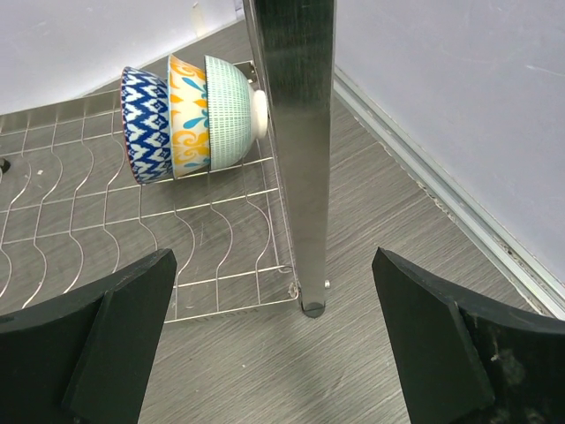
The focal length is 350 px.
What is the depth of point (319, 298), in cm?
29.8
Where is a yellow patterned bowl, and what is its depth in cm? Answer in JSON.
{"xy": [187, 79], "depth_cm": 30.6}
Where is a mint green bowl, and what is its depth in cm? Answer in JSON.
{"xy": [238, 117], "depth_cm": 31.4}
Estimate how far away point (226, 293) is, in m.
0.356
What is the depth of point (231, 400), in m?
0.310
